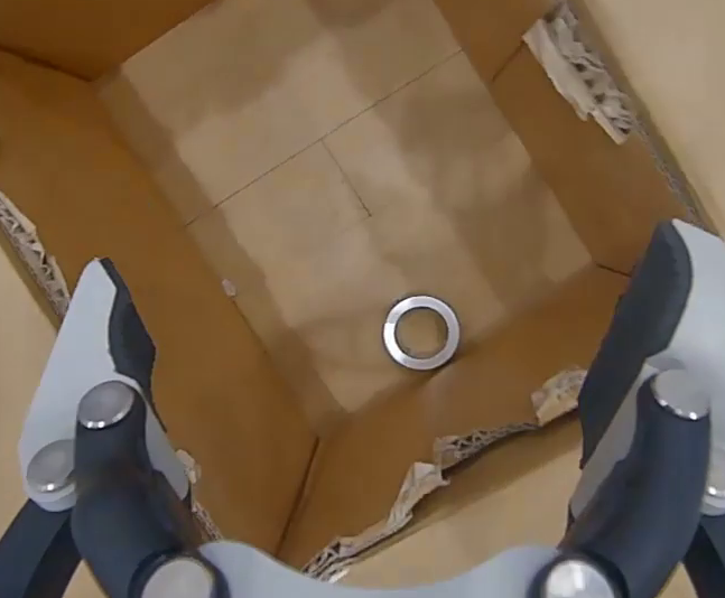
Distance, the point at (317, 1) to the point at (213, 274)? (Unit: millimetres) ~196 mm
Distance, the point at (228, 495) to the point at (297, 165)? (Unit: millimetres) ~199 mm
Distance, the point at (24, 198) to the point at (47, 109)? (Unit: millimetres) ~83 mm
Estimate the camera's range to the point at (224, 300). (Unit: millimetres) ~372 mm
How far does the camera sit from the point at (317, 1)? (Unit: millimetres) ~336 mm
Where along the depth axis is the point at (47, 109), counting from the camera? (Unit: millimetres) ~294 mm
